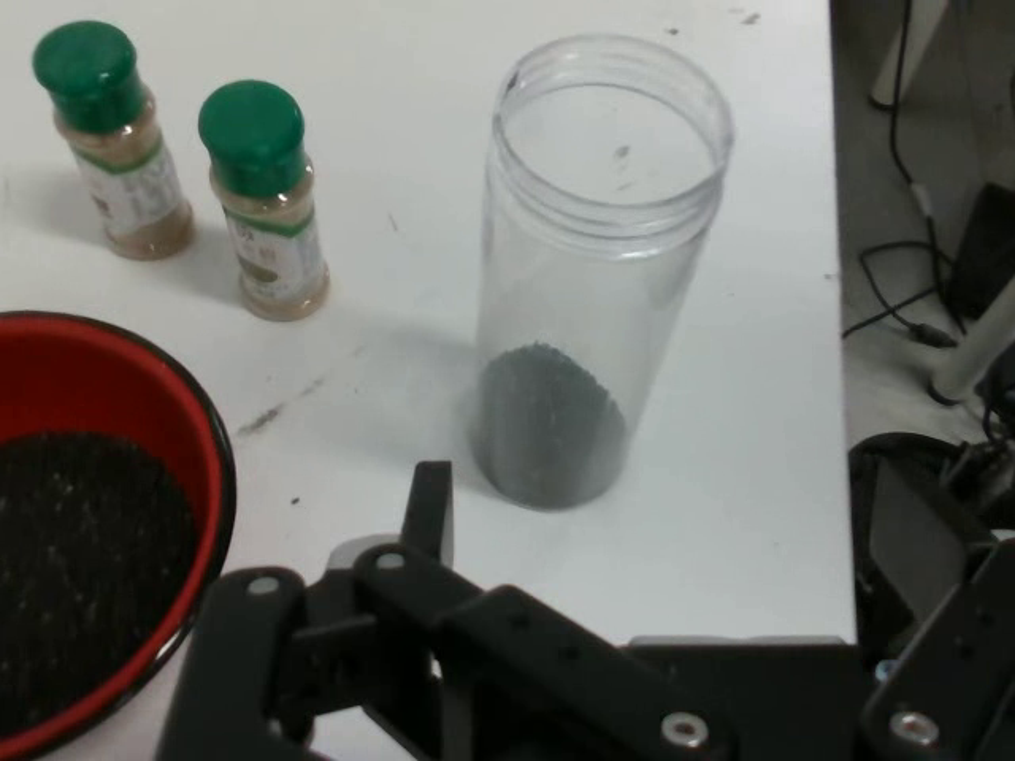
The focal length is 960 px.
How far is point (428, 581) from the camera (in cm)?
13.4
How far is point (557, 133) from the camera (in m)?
0.25
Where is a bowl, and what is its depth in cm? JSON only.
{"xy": [173, 395], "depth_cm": 33.1}
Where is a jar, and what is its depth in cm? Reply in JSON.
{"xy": [595, 284], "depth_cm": 26.1}
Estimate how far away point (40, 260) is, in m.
0.42
